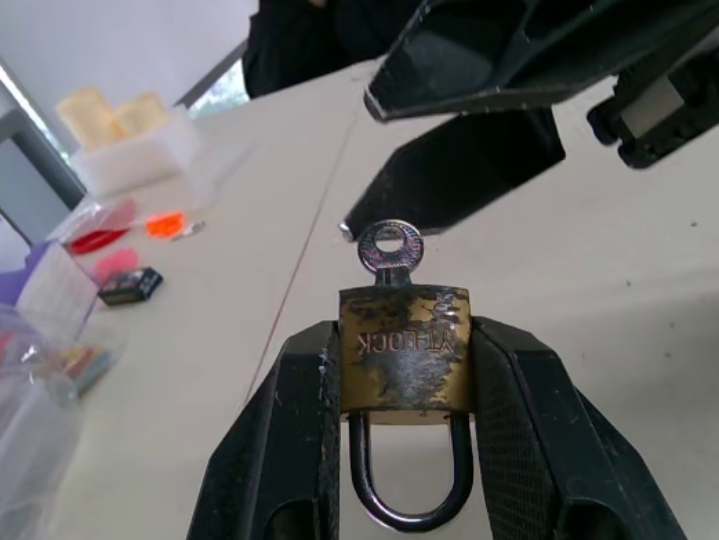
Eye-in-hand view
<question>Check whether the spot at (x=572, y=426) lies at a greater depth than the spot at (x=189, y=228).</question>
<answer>nope</answer>
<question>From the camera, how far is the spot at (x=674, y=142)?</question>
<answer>~12.0 cm</answer>
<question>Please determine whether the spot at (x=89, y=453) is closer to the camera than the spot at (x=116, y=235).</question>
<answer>yep</answer>
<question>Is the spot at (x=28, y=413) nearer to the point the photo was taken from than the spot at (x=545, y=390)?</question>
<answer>nope</answer>
